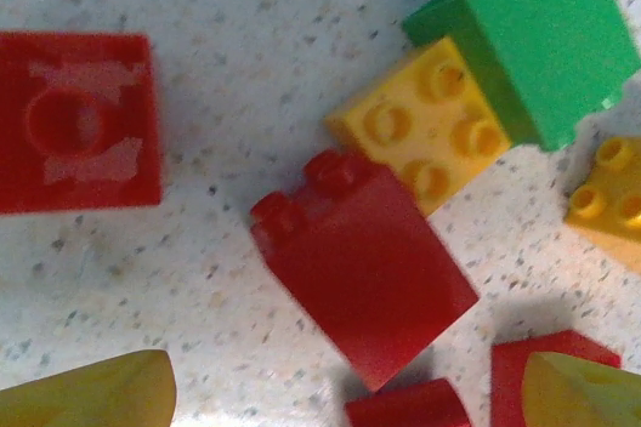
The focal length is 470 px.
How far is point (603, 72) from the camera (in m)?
0.10
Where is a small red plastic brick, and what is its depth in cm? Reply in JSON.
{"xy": [57, 107], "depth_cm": 8.5}
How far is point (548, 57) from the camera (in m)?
0.10
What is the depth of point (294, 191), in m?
0.12
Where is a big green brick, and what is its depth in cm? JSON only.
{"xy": [532, 17], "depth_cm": 9.8}
